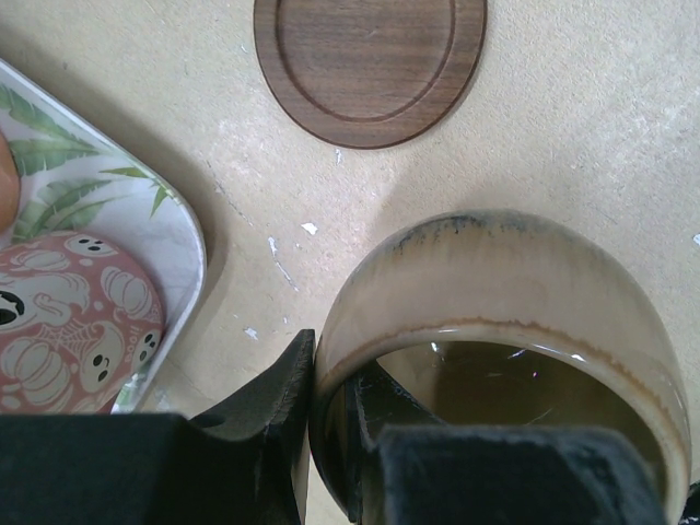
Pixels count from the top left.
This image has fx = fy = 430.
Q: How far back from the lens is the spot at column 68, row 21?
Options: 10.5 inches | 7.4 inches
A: 7.4 inches
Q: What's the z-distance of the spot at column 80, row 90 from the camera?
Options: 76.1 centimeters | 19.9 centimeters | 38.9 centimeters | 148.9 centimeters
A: 19.9 centimeters
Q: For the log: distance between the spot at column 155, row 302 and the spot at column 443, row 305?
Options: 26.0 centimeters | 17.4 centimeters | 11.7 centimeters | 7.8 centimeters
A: 17.4 centimeters
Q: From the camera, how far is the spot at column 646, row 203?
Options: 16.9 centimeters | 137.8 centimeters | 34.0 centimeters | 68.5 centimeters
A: 16.9 centimeters
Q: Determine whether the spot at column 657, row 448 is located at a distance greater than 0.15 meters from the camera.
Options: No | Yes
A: No
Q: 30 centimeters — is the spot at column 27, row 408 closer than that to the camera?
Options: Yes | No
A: Yes
